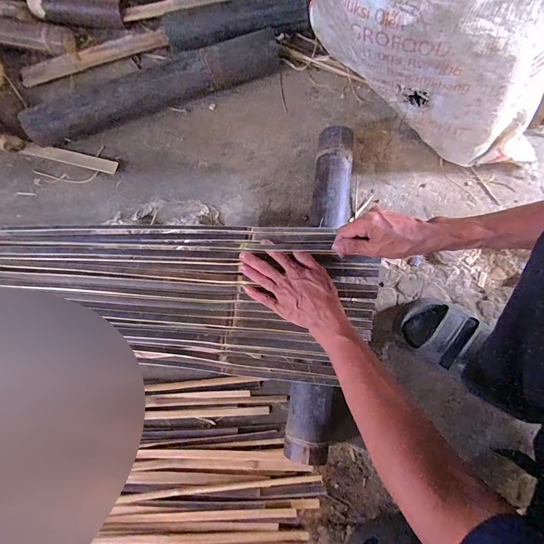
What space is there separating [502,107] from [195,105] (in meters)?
0.553

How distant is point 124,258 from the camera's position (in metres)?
0.564

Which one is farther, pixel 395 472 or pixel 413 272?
pixel 413 272

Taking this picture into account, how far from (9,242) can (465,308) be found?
833 mm

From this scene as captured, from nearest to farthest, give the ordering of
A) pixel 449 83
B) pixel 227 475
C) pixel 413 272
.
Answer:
1. pixel 449 83
2. pixel 227 475
3. pixel 413 272

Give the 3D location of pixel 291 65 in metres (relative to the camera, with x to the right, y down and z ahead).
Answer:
(0.041, -0.446, 0.688)

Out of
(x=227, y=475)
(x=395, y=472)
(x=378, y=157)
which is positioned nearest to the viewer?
(x=395, y=472)

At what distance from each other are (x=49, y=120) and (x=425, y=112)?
2.245 feet

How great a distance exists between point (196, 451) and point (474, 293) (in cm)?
54.5

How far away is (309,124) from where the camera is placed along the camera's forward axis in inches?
25.86

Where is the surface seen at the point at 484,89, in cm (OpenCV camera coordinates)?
(29.9, -25.6, 44.8)

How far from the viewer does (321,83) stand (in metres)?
0.680

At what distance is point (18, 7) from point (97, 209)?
1.667ft

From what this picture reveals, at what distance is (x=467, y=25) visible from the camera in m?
0.366

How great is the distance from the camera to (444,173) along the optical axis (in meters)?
0.623

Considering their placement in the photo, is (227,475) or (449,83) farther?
(227,475)

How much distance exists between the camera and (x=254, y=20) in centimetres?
66.1

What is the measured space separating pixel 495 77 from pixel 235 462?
670mm

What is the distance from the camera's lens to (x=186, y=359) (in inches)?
19.68

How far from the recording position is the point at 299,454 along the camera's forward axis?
45.6 centimetres

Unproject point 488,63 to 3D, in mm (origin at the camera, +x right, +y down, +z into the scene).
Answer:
(279, -270, 412)

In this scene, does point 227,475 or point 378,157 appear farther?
point 378,157

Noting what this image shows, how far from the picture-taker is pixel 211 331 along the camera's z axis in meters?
0.507
